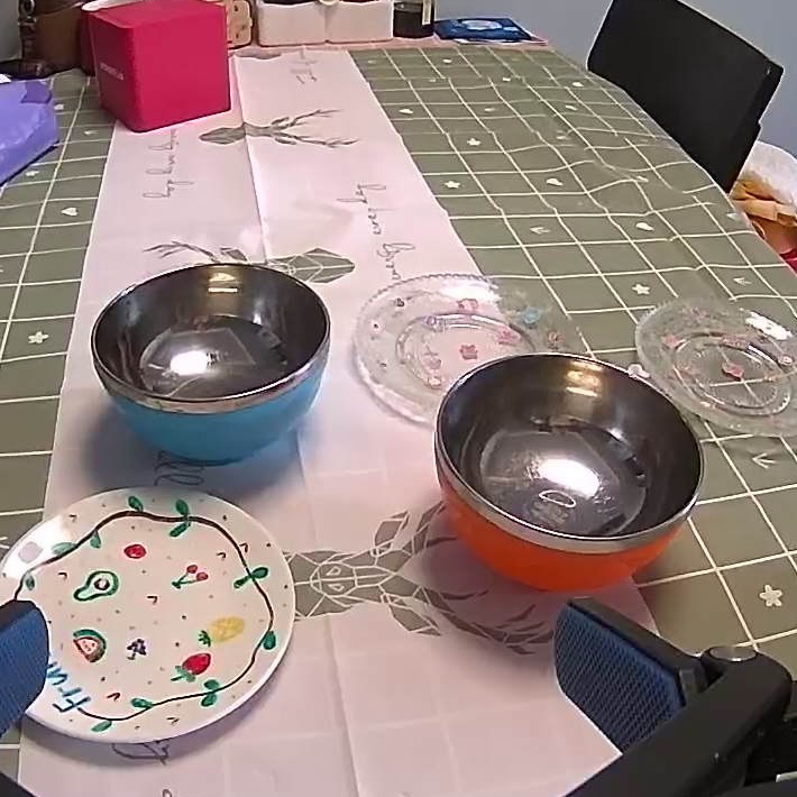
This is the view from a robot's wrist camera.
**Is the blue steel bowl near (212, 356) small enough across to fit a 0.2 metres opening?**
Yes

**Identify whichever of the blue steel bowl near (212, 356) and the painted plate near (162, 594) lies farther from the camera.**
blue steel bowl

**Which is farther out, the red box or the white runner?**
red box

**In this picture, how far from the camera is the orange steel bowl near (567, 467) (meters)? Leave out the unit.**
0.406

